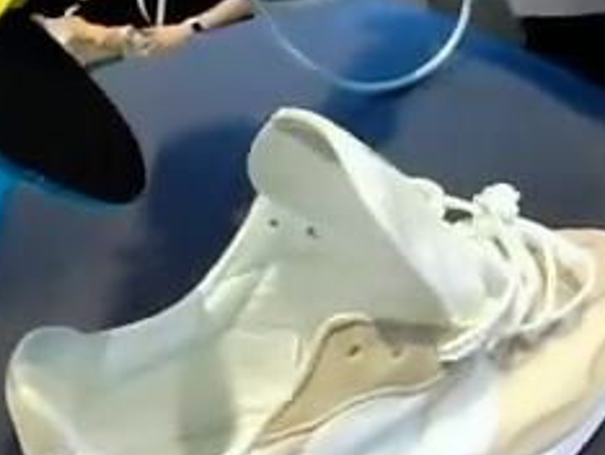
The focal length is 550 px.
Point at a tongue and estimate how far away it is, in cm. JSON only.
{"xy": [311, 166], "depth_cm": 17.2}
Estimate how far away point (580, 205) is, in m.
0.34
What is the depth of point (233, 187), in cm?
46.4
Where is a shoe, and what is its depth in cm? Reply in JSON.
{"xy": [391, 339], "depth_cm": 15.6}
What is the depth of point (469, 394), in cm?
18.0
